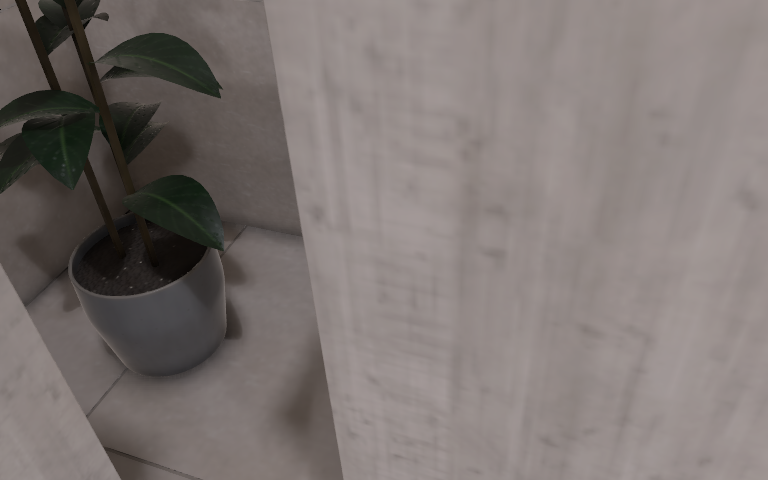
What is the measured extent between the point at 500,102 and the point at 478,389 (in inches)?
6.24

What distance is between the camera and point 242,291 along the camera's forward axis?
1048 millimetres

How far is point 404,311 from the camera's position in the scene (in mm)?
313

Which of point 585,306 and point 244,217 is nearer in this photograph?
point 585,306

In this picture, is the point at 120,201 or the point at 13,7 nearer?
the point at 13,7

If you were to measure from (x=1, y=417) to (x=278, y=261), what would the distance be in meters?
0.837

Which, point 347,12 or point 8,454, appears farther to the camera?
point 8,454

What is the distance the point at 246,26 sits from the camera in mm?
923

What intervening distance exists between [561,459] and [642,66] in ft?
0.709

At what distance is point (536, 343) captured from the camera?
295 millimetres

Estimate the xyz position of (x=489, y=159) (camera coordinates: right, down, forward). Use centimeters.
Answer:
(3.9, -3.0, 24.5)

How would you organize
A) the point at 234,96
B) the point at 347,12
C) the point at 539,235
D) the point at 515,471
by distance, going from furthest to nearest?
the point at 234,96
the point at 515,471
the point at 539,235
the point at 347,12

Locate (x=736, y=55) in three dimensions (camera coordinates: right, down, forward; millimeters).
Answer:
(103, -54, 193)

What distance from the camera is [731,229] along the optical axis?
0.747 feet

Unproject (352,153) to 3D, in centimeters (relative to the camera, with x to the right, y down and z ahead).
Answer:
(-1.3, -3.5, 26.5)

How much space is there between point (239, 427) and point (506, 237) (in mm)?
675

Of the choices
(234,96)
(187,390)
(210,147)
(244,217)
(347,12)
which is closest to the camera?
(347,12)

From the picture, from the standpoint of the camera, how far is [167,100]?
106.1 centimetres

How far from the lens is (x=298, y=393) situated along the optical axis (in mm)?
885

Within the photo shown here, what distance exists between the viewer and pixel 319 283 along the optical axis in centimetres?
32.2

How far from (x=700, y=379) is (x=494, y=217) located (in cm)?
11.2

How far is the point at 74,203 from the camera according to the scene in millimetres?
1106

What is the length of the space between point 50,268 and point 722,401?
1.061 m
